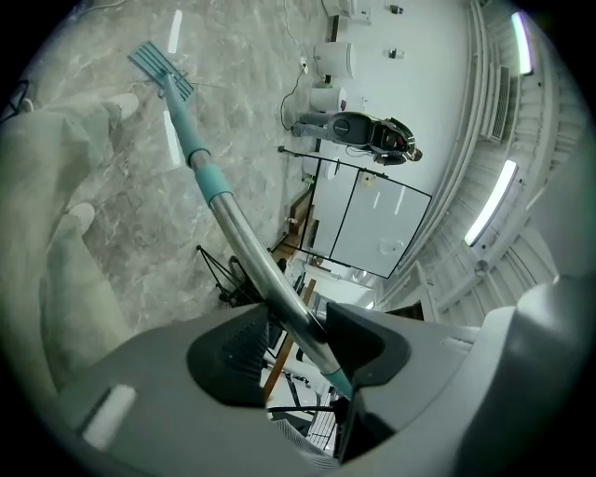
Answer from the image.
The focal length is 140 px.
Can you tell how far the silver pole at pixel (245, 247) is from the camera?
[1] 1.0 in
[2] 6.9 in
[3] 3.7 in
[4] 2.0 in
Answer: 3
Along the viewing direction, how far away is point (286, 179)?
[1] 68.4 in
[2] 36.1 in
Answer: 1
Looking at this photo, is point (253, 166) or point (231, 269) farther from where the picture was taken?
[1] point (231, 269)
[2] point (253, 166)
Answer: 1
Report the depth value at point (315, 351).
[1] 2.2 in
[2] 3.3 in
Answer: 2
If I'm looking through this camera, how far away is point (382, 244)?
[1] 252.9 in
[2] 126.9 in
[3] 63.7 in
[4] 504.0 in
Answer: 3
